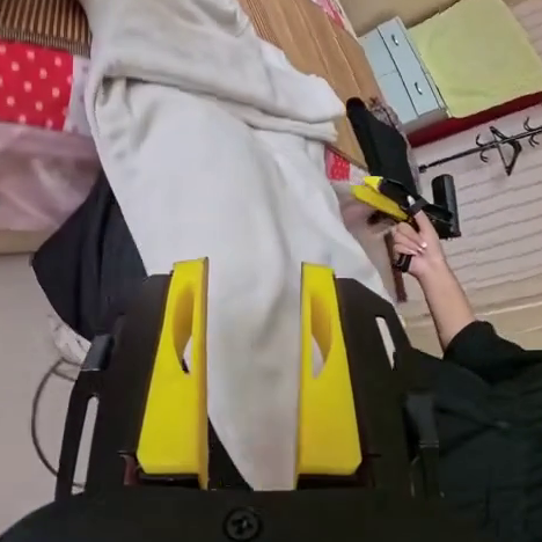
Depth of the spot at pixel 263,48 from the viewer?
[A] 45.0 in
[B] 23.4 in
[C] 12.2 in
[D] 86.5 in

[B]

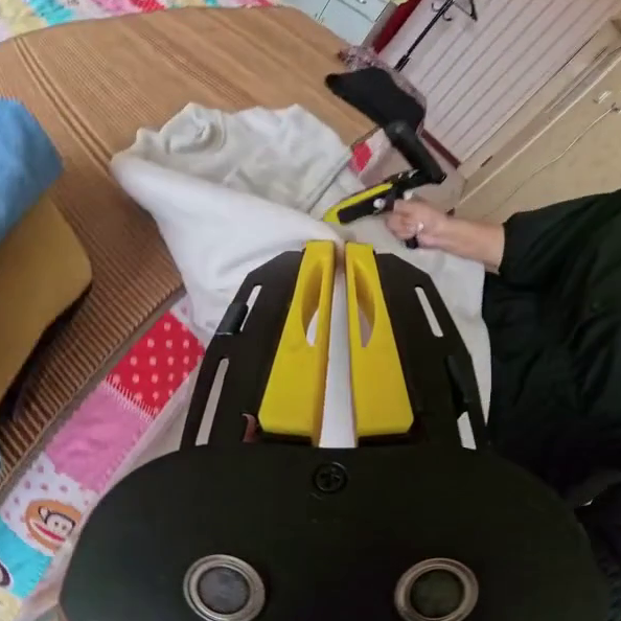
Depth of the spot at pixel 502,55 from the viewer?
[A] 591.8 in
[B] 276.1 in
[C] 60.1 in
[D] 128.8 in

[C]

